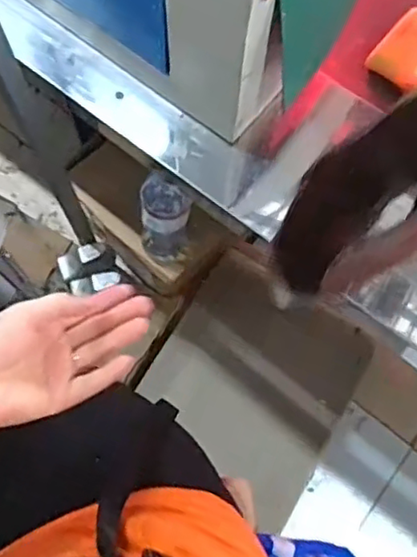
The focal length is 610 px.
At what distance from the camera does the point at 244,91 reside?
64.2cm

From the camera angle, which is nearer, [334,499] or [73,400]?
[73,400]

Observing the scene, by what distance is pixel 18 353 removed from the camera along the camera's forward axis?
0.41m

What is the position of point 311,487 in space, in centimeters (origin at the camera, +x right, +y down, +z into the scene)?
(21.4, 43.6, 137.3)

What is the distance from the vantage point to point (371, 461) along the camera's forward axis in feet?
4.64

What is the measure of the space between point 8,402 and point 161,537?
0.559 ft

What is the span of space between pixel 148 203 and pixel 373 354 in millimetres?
681

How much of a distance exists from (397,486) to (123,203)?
0.85 m

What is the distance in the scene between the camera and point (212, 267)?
4.717 feet

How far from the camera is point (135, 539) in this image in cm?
48.5

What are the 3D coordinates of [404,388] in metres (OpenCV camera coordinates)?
(0.433, 0.239, 1.438)

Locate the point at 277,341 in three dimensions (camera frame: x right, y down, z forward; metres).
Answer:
(0.154, 0.137, 1.428)

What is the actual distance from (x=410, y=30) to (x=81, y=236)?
2.645 ft

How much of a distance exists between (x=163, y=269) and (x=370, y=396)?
1.874 feet

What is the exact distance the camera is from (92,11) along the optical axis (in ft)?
2.56

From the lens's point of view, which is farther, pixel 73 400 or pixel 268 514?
pixel 268 514

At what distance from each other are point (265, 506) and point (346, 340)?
0.40 meters

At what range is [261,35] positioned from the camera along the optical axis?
1.873 feet

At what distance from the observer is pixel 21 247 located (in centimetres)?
135.9

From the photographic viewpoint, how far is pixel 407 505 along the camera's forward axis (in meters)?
1.40
